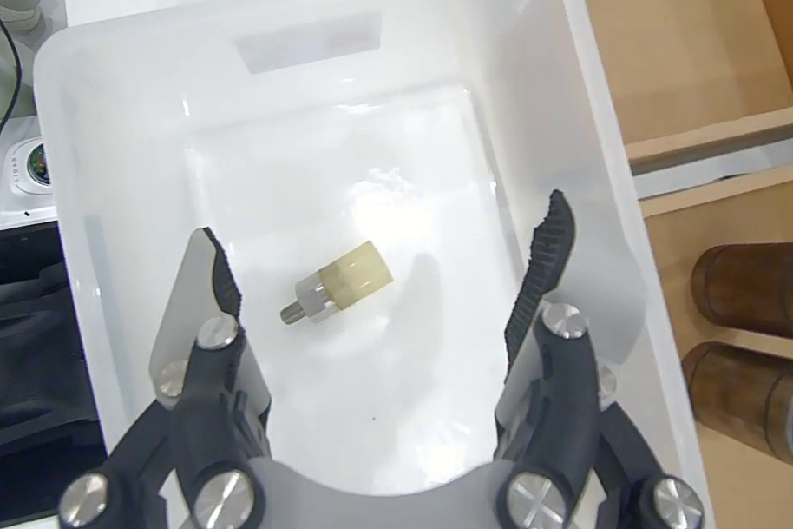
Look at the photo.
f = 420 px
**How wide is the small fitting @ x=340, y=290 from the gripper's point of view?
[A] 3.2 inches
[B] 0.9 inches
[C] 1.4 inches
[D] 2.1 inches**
B

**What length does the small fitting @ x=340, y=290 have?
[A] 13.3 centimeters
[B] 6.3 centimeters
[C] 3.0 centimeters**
B

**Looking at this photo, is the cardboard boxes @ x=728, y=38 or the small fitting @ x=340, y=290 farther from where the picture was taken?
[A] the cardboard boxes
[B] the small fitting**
A

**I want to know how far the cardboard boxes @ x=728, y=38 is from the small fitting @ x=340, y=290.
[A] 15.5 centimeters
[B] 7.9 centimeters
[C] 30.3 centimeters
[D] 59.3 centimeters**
C

